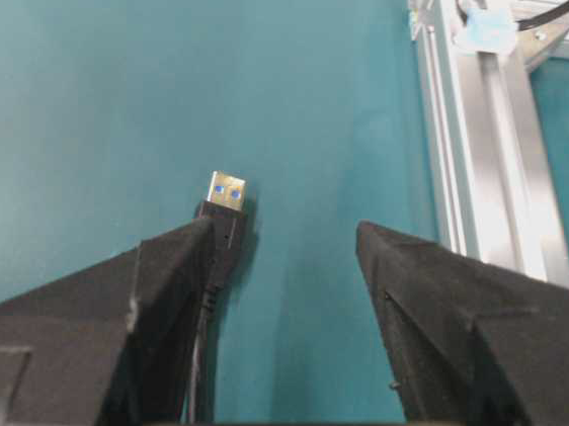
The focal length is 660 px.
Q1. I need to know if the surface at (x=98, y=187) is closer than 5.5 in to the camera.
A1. no

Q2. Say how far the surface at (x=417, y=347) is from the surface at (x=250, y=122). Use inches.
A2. 6 in

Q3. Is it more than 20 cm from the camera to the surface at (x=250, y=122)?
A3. yes

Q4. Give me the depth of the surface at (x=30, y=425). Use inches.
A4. 3 in

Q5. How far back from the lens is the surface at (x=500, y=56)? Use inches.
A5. 10 in

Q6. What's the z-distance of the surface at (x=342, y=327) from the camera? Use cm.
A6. 21 cm

